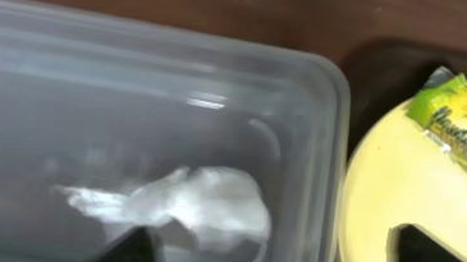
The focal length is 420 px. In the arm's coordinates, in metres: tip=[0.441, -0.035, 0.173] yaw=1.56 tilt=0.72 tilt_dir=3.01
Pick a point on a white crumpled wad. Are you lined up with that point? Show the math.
White crumpled wad: at (200, 208)
Going straight down, the gripper lands at: (240, 222)
Error right in the image ≈ -0.026 m
Error up in the image ≈ 0.008 m
Image right, in the arm's axes = (cos(yaw), sin(yaw)) = (cos(1.56), sin(1.56)) = (0.011, 1.000)
Image up, in the arm's axes = (-sin(yaw), cos(yaw)) = (-1.000, 0.011)
Move = error right × image right + error up × image up = -0.026 × (0.011, 1.000) + 0.008 × (-1.000, 0.011) = (-0.008, -0.026) m
New position = tip + move = (0.441, -0.035) + (-0.008, -0.026) = (0.433, -0.061) m
Distance to move = √((-0.008)² + (-0.026)²) = 0.027 m
Lined up (within 0.02 m)? 0.027 ≥ 0.02, so no
